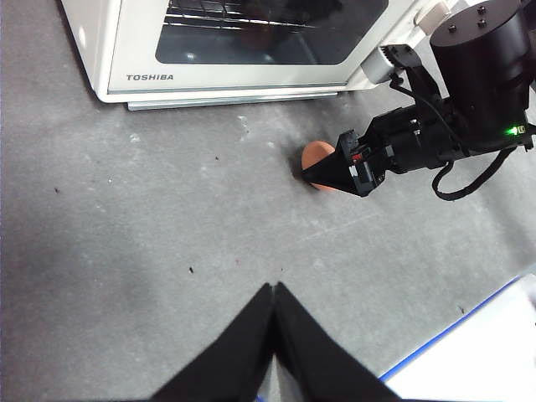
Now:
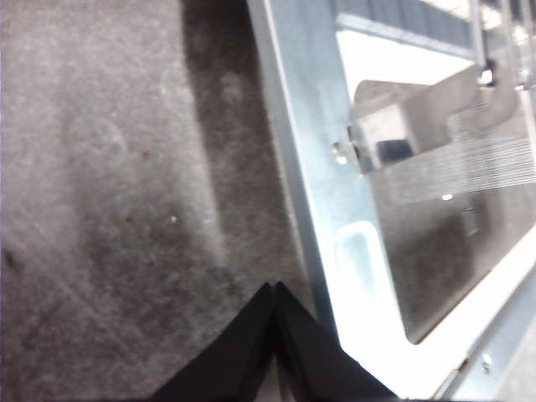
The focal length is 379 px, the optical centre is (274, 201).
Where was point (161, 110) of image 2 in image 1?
[104, 148]
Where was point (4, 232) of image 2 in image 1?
[53, 184]
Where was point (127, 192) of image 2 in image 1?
[92, 173]
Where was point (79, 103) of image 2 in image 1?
[74, 149]
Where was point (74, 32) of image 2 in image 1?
[72, 130]
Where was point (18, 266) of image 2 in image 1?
[57, 192]
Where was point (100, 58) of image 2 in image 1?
[81, 136]
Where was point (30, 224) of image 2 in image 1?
[61, 182]
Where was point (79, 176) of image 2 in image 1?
[75, 169]
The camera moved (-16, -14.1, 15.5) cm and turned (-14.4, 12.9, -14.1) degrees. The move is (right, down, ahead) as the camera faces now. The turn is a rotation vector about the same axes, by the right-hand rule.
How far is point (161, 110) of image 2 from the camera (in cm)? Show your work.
Same point in image 1: (104, 148)
Lens distortion: small
Corrected for the turn = (104, 148) rotated by (14.4, -12.9, 14.1) degrees = (2, -34)
Parallax in x = 2 - 161 = -159 px
Pixels from centre = 2 - 274 = -272 px
Depth = (focal length · move right - pixels from centre · move ahead) / parallax = (379 · (-16) - (-272) · 15.5) / (-159) = (-6064 - (-4216)) / (-159) = -1848 / (-159) = 11.6 cm
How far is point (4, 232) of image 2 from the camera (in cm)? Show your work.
Same point in image 1: (53, 184)
Lens distortion: small
Corrected for the turn = (53, 184) rotated by (14.4, -12.9, 14.1) degrees = (-75, -9)
Parallax in y = -9 - 232 = -241 px
Pixels from centre = -9 - 201 = -210 px
Depth = (focal length · move down - pixels from centre · move ahead) / parallax = (379 · (-14.1) - (-210) · 15.5) / (-241) = (-5343.9 - (-3255)) / (-241) = -2088.9 / (-241) = 8.7 cm
